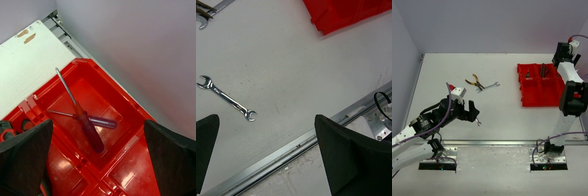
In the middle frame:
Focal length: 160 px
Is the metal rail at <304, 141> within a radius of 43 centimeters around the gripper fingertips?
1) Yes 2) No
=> 1
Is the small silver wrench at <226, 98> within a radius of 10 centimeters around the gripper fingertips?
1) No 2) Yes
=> 1
